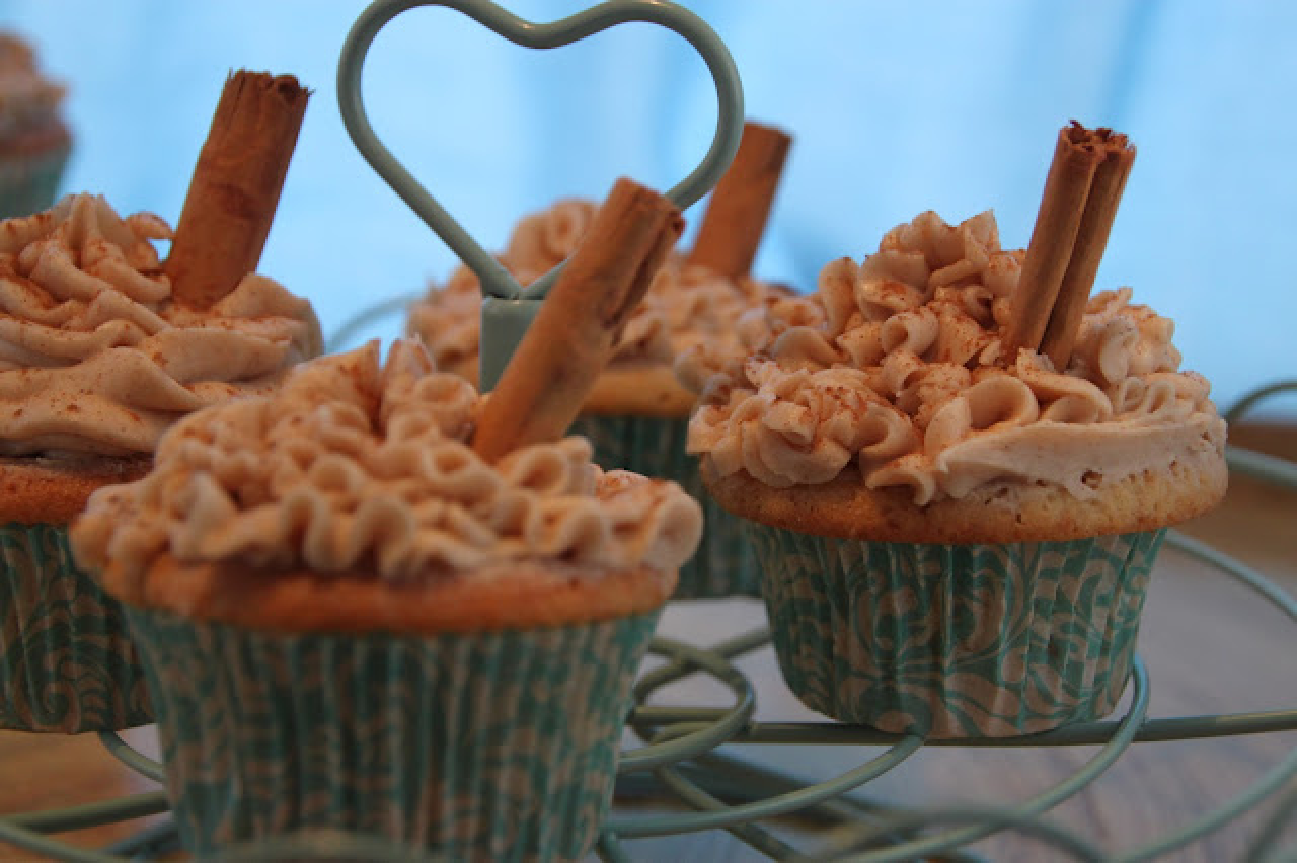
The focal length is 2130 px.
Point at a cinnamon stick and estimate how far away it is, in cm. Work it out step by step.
Position in the image: (580, 321)
Opposite edges: (493, 460), (657, 195)
Apparent span = √((657 − 493)² + (460 − 195)²) = 312 px
Actual span ≈ 3.7 cm
Depth = focal length × actual span ÷ apparent span = 2130 × 3.7 ÷ 312 = 25.3 cm
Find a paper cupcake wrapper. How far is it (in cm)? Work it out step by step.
Position in the image: (957, 629)
Opposite edges: (771, 624), (1135, 633)
Apparent span = √((1135 − 771)² + (633 − 624)²) = 364 px
Actual span ≈ 5.2 cm
Depth = focal length × actual span ÷ apparent span = 2130 × 5.2 ÷ 364 = 30.4 cm
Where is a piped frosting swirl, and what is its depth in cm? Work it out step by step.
Position in the image: (949, 383)
Opposite edges: (710, 379), (1208, 387)
Apparent span = √((1208 − 710)² + (387 − 379)²) = 498 px
Actual span ≈ 6.8 cm
Depth = focal length × actual span ÷ apparent span = 2130 × 6.8 ÷ 498 = 29.1 cm
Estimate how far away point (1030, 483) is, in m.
0.29
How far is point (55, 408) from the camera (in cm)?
28.1
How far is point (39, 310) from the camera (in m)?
0.29
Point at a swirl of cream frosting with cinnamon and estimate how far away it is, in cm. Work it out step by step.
Position in the image: (377, 487)
Opposite edges: (98, 493), (700, 511)
Apparent span = √((700 − 98)² + (511 − 493)²) = 602 px
Actual span ≈ 6.8 cm
Depth = focal length × actual span ÷ apparent span = 2130 × 6.8 ÷ 602 = 24.1 cm
